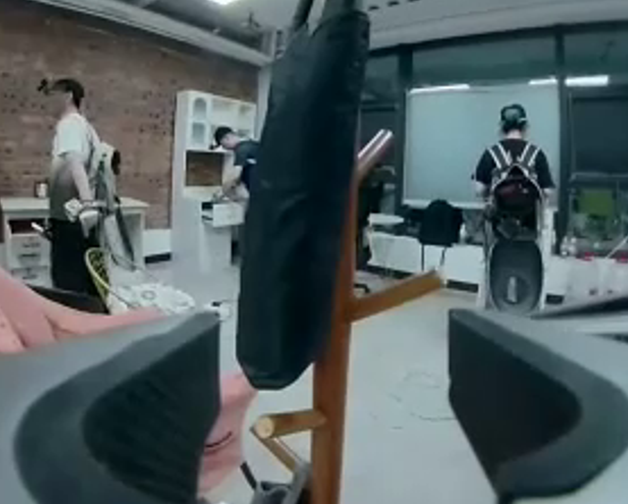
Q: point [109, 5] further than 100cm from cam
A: Yes
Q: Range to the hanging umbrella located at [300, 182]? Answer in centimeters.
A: Around 20.2cm
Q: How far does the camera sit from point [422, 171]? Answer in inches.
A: Around 126.6in
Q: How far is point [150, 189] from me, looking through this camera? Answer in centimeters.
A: Around 312.6cm
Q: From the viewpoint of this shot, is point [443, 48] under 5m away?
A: Yes
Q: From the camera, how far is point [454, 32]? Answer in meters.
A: Around 2.594m
